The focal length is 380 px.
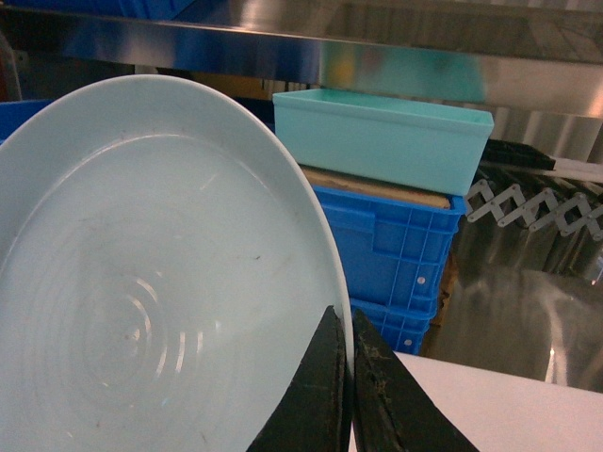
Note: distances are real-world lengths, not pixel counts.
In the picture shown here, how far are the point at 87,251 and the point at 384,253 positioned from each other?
416mm

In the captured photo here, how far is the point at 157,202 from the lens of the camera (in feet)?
0.45

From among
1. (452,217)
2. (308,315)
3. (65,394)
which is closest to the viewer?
(308,315)

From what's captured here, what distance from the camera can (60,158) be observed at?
0.472 feet

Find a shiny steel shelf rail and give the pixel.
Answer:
(377, 65)

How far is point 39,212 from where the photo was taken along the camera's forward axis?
0.15 meters

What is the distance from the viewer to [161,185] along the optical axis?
13.7cm

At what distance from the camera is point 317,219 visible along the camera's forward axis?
0.09 metres

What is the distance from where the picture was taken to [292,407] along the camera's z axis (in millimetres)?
66

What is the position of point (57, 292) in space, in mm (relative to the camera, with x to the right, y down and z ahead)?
(-95, 22, 144)

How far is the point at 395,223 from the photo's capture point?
0.49m

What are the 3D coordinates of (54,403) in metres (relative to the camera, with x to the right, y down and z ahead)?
(-0.088, 0.060, 0.133)

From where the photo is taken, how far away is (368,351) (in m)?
0.08

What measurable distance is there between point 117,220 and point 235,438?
8.8cm

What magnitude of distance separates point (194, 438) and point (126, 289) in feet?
0.19

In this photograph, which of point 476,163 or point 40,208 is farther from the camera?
point 476,163

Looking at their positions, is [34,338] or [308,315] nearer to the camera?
[308,315]

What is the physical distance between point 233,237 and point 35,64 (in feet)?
3.58
